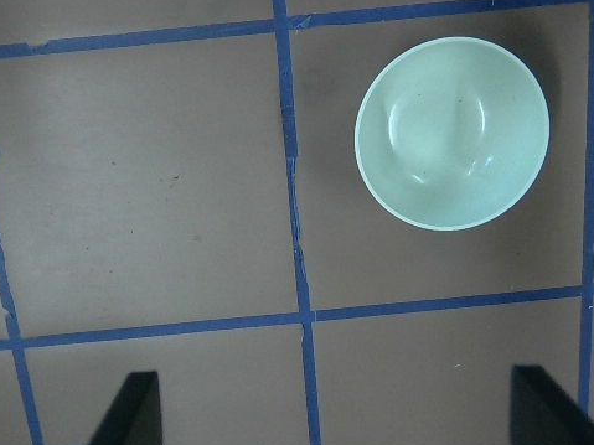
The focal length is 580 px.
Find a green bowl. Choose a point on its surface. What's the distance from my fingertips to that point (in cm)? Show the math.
Where the fingertips would meet: pixel (331, 381), depth ≈ 16.0 cm
Green bowl: pixel (453, 120), depth ≈ 45.1 cm
Forward = object depth - fingertip depth = 45.1 - 16.0 = 29.1 cm
Right of the fingertips ≈ 11.6 cm
Down from the fingertips ≈ -9.9 cm
Straight-line distance = sqrt(forward^2 + right^2 + down^2) = sqrt(29.1^2 + 11.6^2 + (-9.9)^2) = 32.9 cm
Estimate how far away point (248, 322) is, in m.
0.49
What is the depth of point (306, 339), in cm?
49.5
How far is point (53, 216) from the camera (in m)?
0.47
